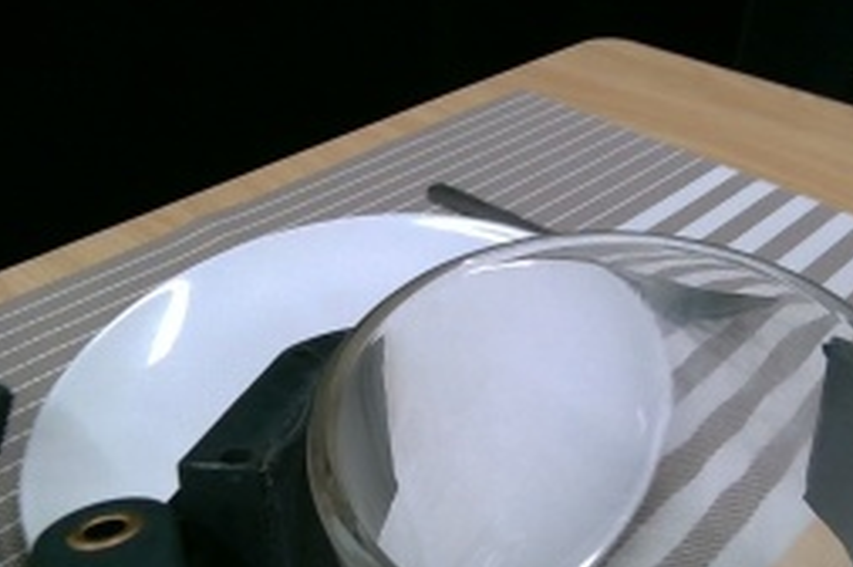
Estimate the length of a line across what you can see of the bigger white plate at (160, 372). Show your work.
Real size ≈ 16.9 cm
Edges: (22, 495), (400, 217)
Size in pixels = √((400 - 22)² + (495 - 217)²) = 469 px
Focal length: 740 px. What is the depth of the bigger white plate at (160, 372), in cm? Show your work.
Depth = focal length · real size / size in pixels = 740 · 16.9 / 469 = 26.7 cm
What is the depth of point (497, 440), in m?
0.124
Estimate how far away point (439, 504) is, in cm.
12.0
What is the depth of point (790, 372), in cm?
10.1
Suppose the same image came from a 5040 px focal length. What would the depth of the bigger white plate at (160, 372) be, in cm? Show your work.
Depth = focal length · real size / size in pixels = 5040 · 16.9 / 469 = 181.6 cm
